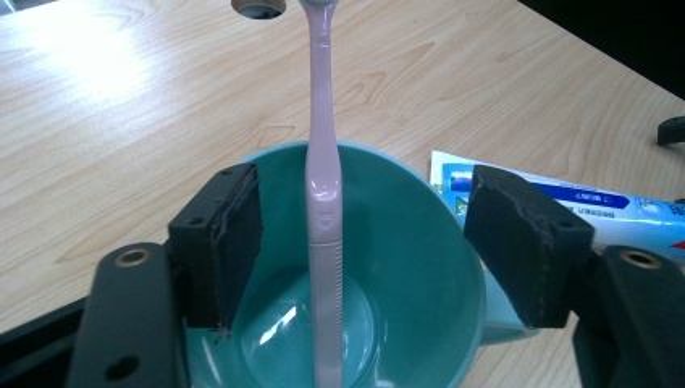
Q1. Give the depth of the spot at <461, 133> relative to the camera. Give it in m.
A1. 0.27 m

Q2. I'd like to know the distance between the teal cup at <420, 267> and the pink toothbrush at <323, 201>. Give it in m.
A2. 0.05 m

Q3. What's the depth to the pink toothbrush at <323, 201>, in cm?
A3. 10 cm

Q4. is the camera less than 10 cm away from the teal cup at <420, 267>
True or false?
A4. False

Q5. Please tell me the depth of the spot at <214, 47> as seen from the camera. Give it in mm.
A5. 279 mm

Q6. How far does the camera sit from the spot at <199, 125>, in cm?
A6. 24 cm

